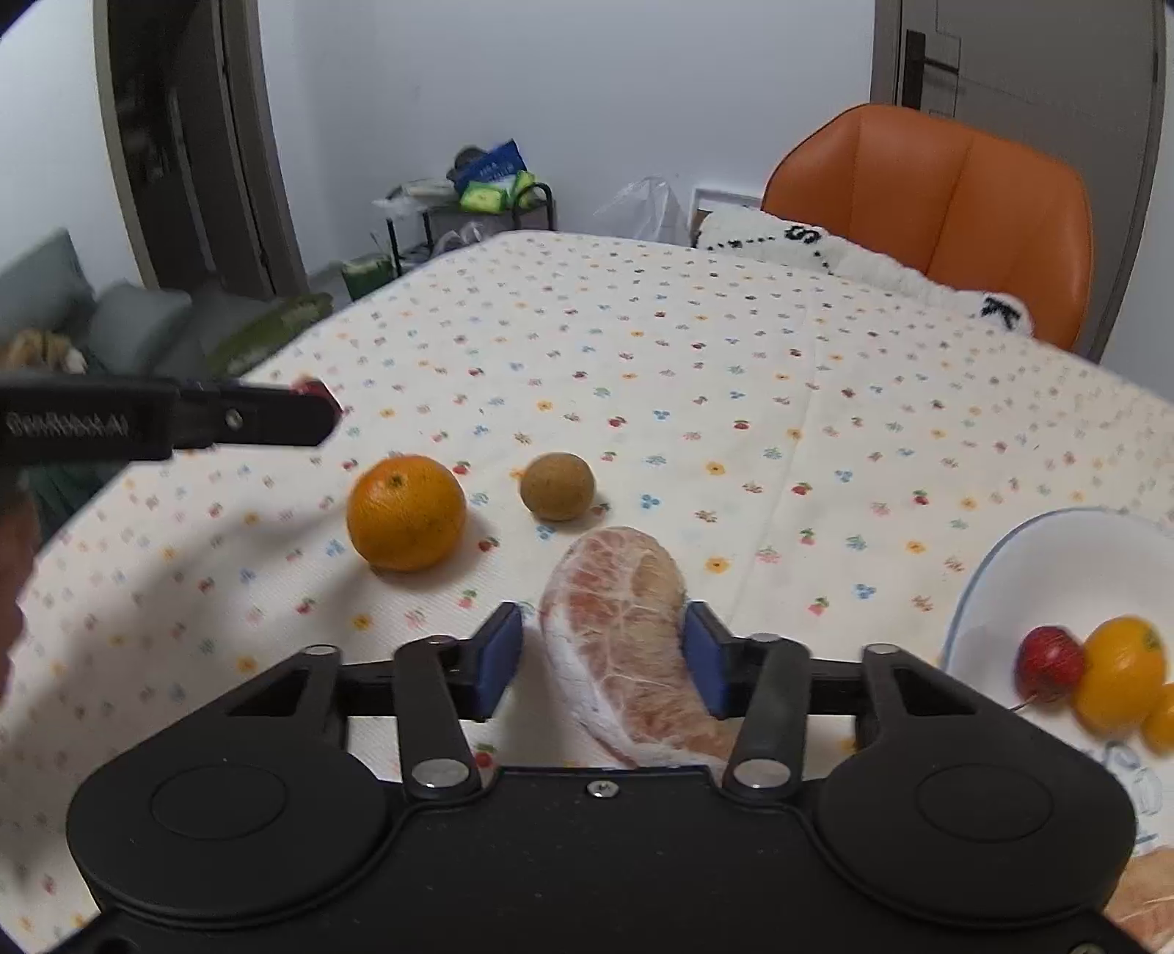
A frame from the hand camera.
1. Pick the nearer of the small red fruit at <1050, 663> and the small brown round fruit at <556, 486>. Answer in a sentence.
That's the small red fruit.
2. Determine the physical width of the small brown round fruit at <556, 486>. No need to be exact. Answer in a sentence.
It's about 1 inch across.
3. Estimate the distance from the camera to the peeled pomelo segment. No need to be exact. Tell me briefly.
About 5 inches from the camera.
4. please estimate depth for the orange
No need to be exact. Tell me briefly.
Looks like 7 inches.
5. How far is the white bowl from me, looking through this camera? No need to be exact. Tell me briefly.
Around 5 inches.
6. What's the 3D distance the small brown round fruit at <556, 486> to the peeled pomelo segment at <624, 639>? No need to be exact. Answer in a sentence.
I'd say 3 inches.
